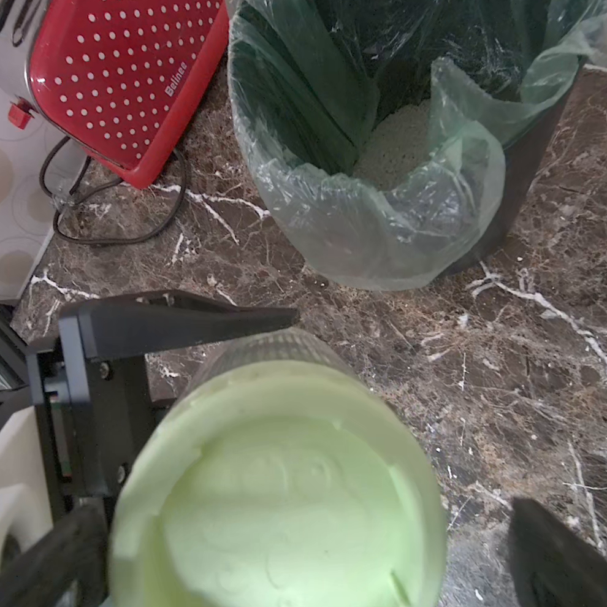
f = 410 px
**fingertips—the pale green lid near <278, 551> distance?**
About 0.9 cm.

